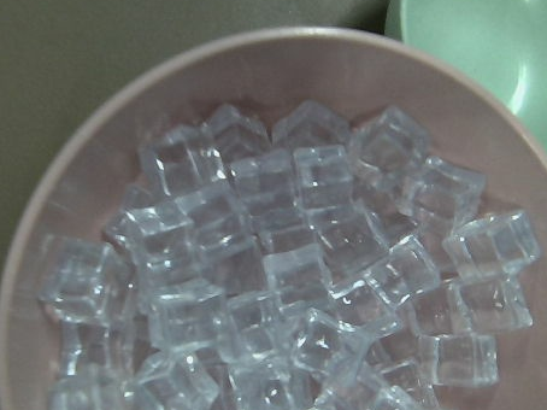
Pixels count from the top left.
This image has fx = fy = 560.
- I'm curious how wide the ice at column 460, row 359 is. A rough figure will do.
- 1 inch
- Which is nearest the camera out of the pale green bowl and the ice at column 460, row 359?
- The ice
